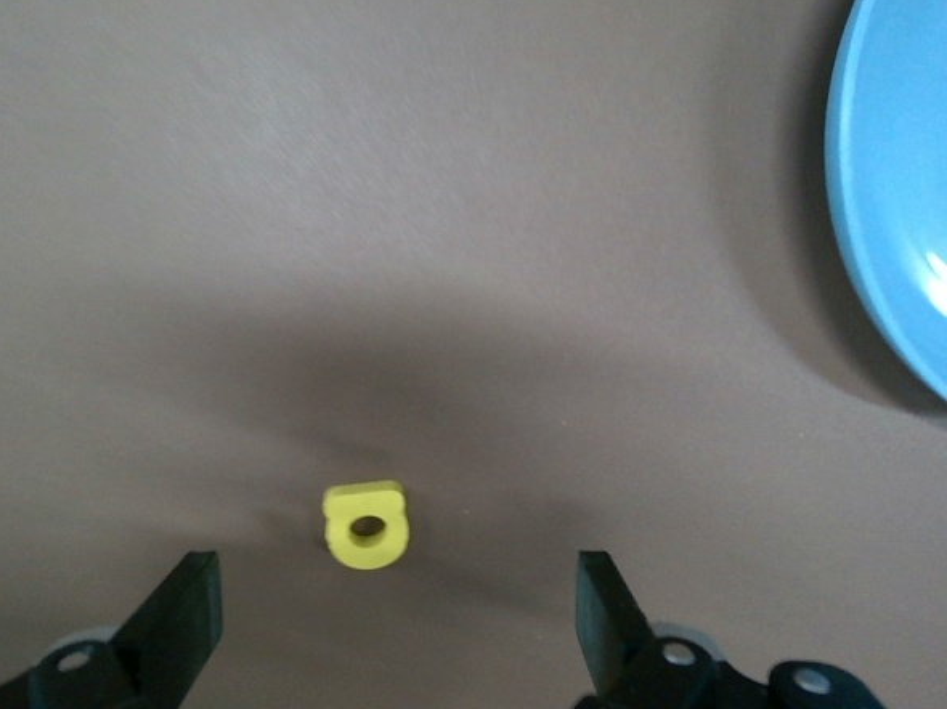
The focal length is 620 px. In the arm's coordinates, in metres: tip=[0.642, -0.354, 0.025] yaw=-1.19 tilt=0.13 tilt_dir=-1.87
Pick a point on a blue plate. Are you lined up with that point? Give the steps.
Blue plate: pixel (888, 95)
Spot straight below the gripper: (395, 517)
Gap right in the picture ≈ 0.153 m
Gap up in the picture ≈ 0.125 m
Picture right, in the arm's axes = (cos(yaw), sin(yaw)) = (cos(-1.19), sin(-1.19)) = (0.372, -0.928)
Picture up, in the arm's axes = (-sin(yaw), cos(yaw)) = (0.928, 0.372)
Move = gap right * picture right + gap up * picture up = 0.153 * (0.372, -0.928) + 0.125 * (0.928, 0.372) = (0.173, -0.095) m
Target = tip + move = (0.642, -0.354) + (0.173, -0.095) = (0.815, -0.449) m
Distance to move = sqrt(0.173^2 + (-0.095)^2) = 0.197 m
Lined up (within 0.02 m)? 0.197 >= 0.02, so no
